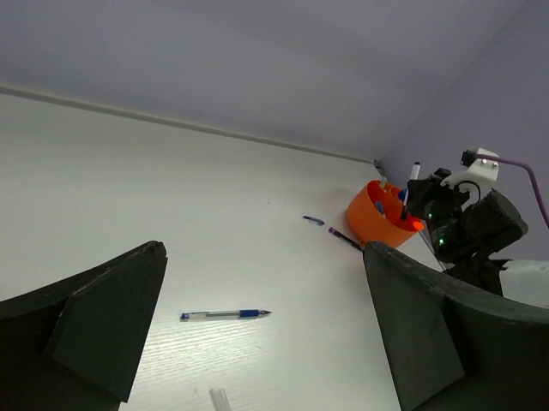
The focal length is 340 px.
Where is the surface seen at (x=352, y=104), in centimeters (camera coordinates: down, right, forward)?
(-27.4, 19.5, 85.9)

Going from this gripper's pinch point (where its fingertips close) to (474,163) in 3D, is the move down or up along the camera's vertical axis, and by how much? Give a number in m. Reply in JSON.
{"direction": "up", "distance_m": 0.087}

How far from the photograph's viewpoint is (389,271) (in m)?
0.119

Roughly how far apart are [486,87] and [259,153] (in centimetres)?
59.8

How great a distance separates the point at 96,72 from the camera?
0.597 meters

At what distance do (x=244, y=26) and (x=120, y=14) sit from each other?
0.211m

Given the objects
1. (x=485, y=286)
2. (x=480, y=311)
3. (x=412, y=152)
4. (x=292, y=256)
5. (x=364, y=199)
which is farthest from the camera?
(x=412, y=152)

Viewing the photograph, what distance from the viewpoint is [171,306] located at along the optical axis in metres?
0.445

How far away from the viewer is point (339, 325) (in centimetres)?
56.2

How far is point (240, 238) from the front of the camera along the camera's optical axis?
583 millimetres

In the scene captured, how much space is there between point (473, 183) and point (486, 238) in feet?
0.317

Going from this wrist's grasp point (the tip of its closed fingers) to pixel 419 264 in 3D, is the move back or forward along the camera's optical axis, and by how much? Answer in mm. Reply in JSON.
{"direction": "back", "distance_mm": 40}

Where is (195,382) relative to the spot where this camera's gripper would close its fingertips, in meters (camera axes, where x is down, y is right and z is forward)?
(0.191, -0.093, 0.251)

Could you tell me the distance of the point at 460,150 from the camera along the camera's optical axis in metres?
0.885

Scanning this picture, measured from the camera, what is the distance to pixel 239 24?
61.2 cm

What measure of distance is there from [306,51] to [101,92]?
41.5cm

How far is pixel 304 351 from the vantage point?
500mm

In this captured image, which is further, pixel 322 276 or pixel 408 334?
pixel 322 276

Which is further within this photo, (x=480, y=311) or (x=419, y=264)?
(x=419, y=264)

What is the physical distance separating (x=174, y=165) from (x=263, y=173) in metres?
0.198

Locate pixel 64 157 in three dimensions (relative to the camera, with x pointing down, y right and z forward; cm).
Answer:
(-8.3, -32.9, 51.6)

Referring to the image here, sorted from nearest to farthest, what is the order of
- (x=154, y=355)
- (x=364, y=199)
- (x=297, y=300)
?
1. (x=154, y=355)
2. (x=297, y=300)
3. (x=364, y=199)

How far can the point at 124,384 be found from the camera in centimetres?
11.1

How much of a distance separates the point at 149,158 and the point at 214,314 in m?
0.307

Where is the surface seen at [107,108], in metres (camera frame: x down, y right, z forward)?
(-0.196, -0.324, 0.636)

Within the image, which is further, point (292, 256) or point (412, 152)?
point (412, 152)

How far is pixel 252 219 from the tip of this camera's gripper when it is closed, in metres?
0.478
